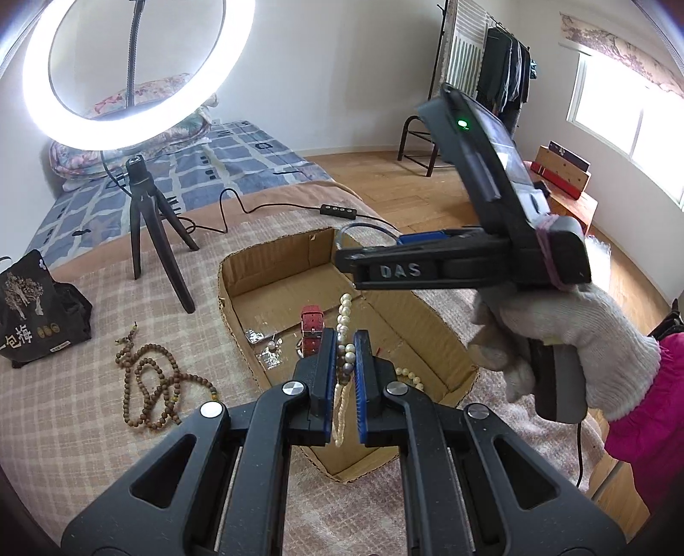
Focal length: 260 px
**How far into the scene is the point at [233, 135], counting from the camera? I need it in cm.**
100.8 centimetres

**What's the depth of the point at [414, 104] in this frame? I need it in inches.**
72.1 inches

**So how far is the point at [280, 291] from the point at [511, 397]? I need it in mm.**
280 millimetres

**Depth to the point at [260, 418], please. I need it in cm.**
6.4 centimetres

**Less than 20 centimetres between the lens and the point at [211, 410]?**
yep

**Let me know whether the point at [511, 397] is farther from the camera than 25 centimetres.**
nope

